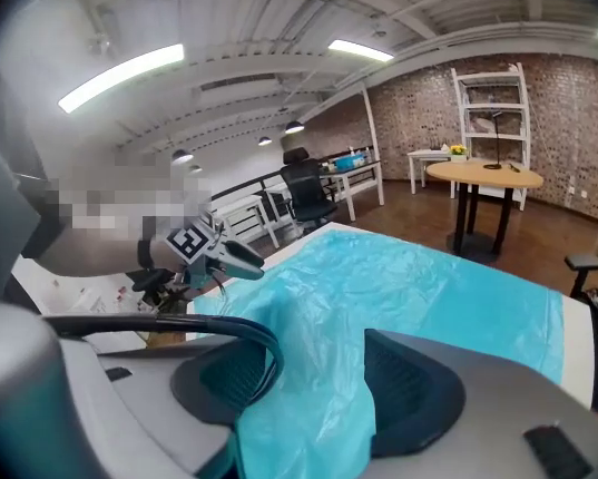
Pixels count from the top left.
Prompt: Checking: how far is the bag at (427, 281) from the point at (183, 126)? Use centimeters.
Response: Estimated: 492.1 cm.

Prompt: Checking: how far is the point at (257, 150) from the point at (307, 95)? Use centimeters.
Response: Estimated: 288.6 cm.

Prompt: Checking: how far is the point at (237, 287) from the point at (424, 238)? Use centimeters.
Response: Estimated: 186.2 cm.

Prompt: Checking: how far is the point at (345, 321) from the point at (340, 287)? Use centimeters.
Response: Estimated: 8.7 cm.

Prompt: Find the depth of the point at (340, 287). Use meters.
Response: 0.355 m or so.

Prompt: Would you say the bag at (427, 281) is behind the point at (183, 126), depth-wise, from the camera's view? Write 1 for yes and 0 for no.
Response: 0

